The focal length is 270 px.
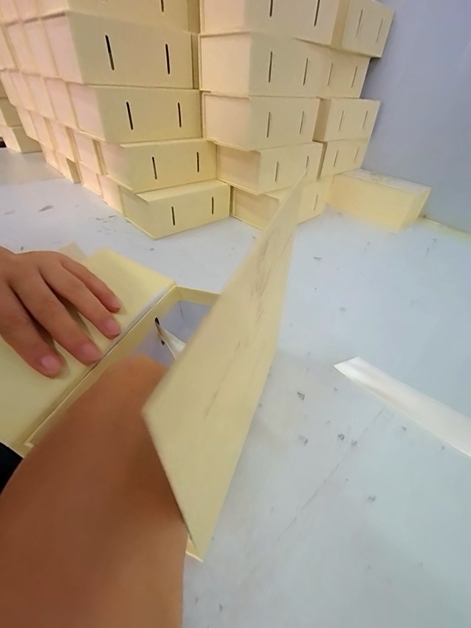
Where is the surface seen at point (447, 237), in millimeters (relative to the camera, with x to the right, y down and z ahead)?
(402, -145, 507)

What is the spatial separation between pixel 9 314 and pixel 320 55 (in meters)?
0.531

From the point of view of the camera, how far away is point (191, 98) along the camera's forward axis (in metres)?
0.407

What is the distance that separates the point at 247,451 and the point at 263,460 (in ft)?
0.041

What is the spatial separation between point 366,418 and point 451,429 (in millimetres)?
65

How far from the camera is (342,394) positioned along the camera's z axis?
0.237 m

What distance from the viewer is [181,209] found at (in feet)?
1.399

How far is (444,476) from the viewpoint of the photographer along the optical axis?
19.2 centimetres

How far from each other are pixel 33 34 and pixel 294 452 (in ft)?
2.061

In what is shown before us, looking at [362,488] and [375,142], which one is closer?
[362,488]

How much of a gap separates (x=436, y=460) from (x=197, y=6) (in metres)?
0.589

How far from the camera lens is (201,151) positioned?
1.452 feet

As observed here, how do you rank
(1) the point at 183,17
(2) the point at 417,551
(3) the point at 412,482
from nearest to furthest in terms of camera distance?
(2) the point at 417,551 < (3) the point at 412,482 < (1) the point at 183,17

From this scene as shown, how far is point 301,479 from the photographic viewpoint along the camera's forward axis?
18.4 centimetres

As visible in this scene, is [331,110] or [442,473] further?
[331,110]

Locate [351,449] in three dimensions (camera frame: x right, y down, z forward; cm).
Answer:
(8.8, 10.2, 20.2)

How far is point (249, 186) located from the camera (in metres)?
0.435

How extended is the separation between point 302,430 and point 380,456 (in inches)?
2.26

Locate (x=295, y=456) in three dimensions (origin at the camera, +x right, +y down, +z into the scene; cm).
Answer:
(4.4, 10.4, 19.4)

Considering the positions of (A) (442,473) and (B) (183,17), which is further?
(B) (183,17)

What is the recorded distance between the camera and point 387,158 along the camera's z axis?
3.144 feet

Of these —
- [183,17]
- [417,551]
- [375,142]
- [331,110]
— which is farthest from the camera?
[375,142]

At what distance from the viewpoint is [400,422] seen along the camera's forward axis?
218 mm
